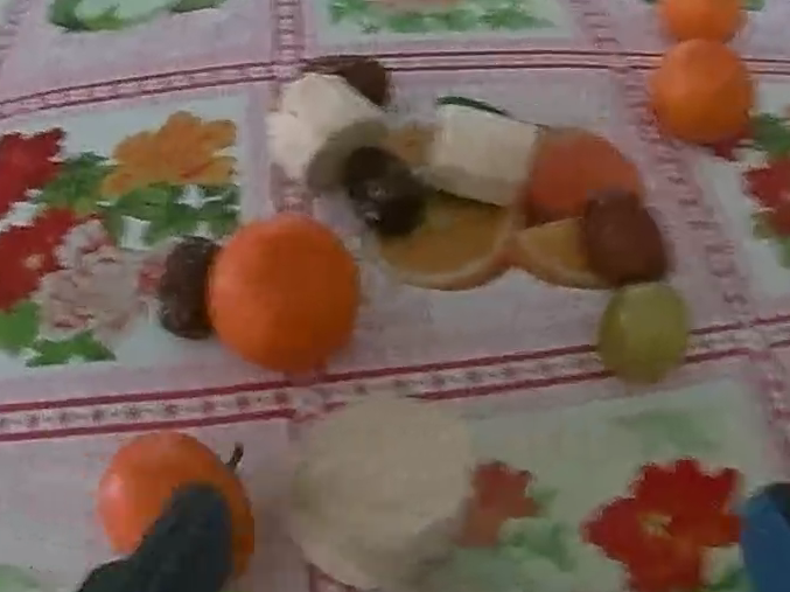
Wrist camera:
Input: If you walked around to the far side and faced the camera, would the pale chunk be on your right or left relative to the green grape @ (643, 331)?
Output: right
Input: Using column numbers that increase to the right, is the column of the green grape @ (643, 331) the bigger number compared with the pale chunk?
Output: yes
